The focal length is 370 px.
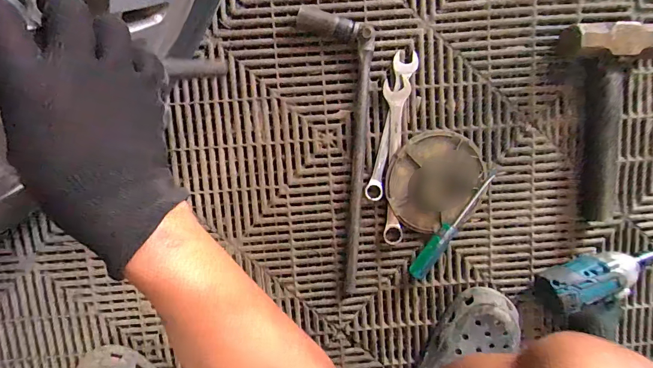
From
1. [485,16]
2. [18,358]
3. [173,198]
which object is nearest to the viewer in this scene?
[173,198]

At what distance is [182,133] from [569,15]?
534mm

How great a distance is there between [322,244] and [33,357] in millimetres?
451

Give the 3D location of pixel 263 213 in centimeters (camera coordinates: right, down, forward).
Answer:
(-9.0, 4.2, 52.9)

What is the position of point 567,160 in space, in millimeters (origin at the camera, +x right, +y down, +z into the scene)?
(340, -33, 528)

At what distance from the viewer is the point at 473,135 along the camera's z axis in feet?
1.709

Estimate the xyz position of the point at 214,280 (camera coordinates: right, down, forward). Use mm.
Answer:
(-72, 62, 240)

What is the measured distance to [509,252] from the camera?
540mm

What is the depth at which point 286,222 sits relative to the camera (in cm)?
53.3

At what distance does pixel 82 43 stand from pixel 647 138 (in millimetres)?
618

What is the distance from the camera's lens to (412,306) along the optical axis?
21.92 inches

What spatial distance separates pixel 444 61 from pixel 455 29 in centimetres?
4.3

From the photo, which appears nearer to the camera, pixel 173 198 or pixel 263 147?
pixel 173 198

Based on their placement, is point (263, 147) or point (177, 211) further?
point (263, 147)

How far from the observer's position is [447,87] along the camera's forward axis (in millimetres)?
508

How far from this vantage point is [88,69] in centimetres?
21.0

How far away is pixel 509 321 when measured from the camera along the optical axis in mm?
505

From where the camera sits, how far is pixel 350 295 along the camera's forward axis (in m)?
0.554

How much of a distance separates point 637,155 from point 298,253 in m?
0.481

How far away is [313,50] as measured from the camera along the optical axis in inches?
19.61

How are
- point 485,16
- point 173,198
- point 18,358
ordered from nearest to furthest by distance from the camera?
point 173,198 → point 485,16 → point 18,358

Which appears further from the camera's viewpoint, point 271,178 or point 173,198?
point 271,178

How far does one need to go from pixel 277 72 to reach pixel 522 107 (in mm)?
338
